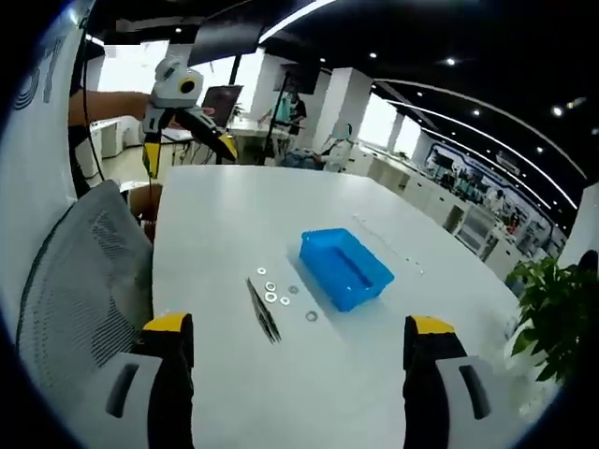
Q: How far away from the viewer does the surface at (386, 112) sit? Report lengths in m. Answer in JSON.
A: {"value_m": 4.673}
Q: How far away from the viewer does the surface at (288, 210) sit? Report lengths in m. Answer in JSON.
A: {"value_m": 0.566}
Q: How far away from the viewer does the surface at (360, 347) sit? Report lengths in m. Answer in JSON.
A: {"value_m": 0.256}
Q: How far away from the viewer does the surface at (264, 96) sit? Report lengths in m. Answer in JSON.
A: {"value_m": 3.469}
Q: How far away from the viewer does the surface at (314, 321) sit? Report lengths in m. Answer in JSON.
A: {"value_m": 0.284}
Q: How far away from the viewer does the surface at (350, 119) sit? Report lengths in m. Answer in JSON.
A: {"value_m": 3.865}
